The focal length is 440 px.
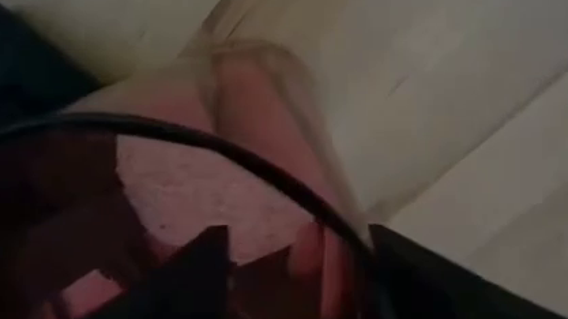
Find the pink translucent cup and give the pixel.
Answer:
(145, 209)

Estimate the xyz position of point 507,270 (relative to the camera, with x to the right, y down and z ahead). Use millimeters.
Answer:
(135, 68, 272)

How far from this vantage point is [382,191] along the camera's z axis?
0.252 meters

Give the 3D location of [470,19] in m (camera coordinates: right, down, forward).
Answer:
(0.087, -0.065, 0.212)

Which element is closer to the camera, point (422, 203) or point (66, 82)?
point (66, 82)

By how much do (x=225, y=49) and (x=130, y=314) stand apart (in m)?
0.177

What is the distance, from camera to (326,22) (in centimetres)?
21.4

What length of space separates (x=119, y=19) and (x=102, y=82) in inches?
1.32

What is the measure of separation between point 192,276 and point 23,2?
204 millimetres

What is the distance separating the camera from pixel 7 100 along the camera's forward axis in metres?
0.209

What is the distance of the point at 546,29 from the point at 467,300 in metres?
0.192

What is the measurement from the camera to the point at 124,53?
0.729 feet

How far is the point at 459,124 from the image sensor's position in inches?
9.20

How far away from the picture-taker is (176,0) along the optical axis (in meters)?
0.211

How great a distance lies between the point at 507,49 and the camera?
0.217m

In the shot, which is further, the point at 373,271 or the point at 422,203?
the point at 422,203

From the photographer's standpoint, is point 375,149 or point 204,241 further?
point 375,149

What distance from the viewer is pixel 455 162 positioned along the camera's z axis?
0.243 meters
